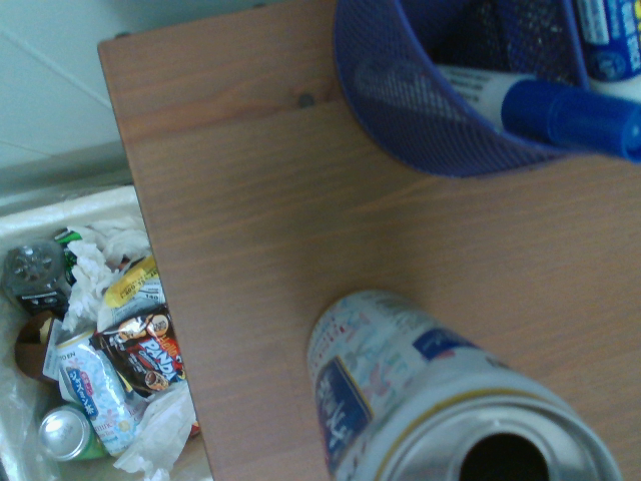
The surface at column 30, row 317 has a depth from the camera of 701 millimetres.
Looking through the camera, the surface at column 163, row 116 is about 249 millimetres away.
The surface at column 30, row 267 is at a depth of 687 millimetres.
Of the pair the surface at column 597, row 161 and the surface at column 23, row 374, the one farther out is the surface at column 23, row 374.
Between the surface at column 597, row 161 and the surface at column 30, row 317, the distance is 641 millimetres.
